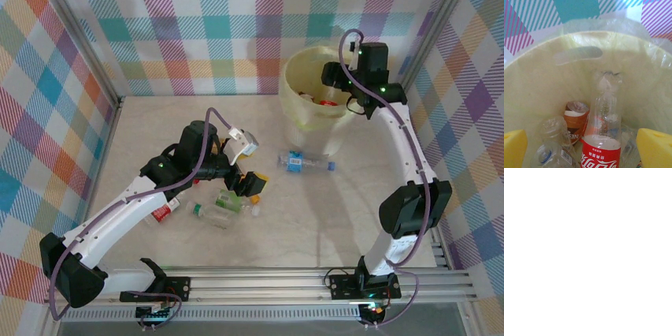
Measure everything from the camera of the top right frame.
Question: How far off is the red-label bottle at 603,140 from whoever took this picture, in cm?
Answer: About 20.6 centimeters from the camera.

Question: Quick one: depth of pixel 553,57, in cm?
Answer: Somewhere near 23.8 centimeters.

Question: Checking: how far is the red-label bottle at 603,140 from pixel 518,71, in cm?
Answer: They're about 17.1 centimeters apart.

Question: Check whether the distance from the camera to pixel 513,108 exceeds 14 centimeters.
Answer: yes

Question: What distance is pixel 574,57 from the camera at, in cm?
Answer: That's 24.7 centimeters.

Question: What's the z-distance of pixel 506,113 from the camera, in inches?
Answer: Looks like 8.3 inches.

